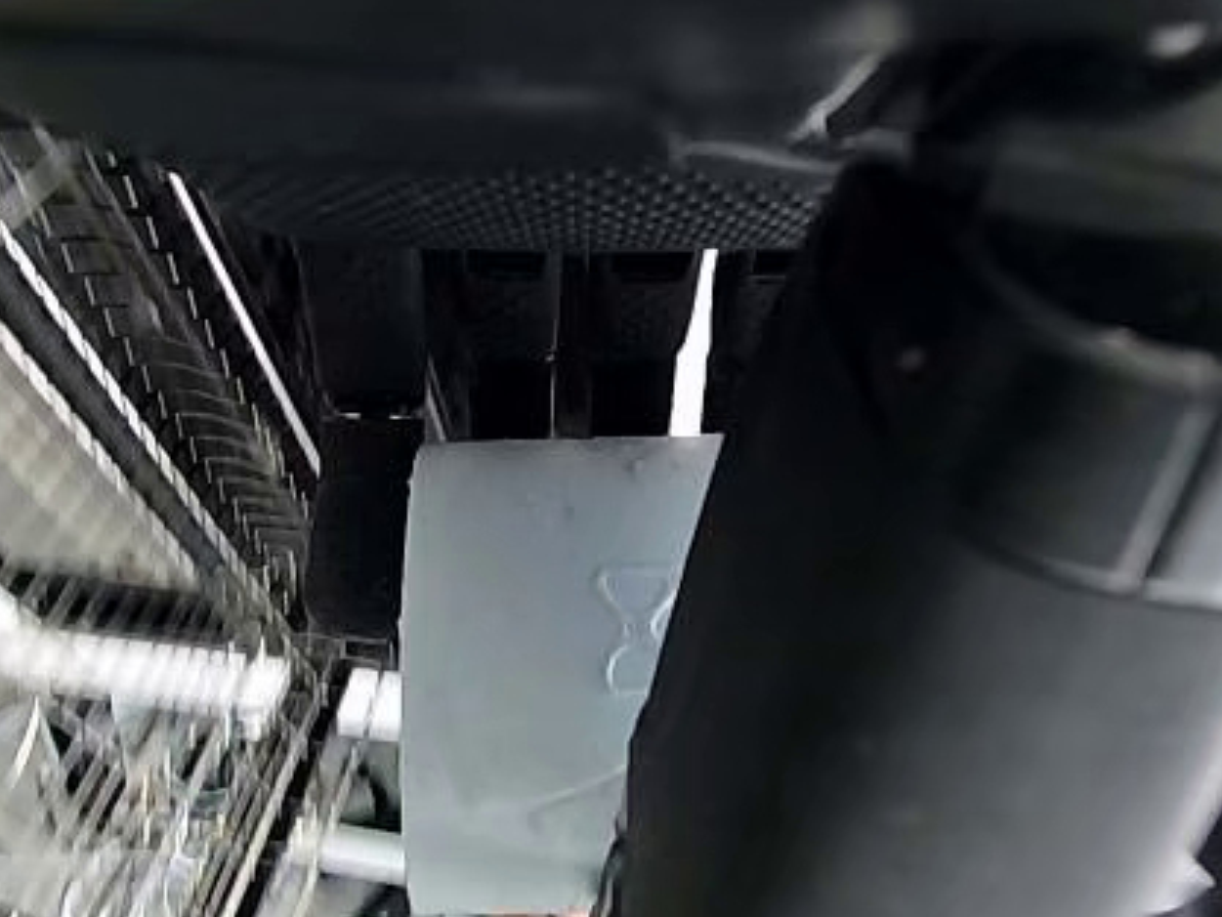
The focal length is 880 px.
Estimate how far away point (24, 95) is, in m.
0.05
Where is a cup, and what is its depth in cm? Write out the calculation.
Location: (531, 666)
Endpoints: (533, 909), (565, 441)
Span in the image = √((565 - 533)² + (909 - 441)²) = 469 px
Physical span ≈ 5.7 cm
Distance = focal length × physical span / span in the image = 880 × 5.7 / 469 = 10.7 cm
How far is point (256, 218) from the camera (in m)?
0.08
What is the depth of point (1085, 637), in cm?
4.4
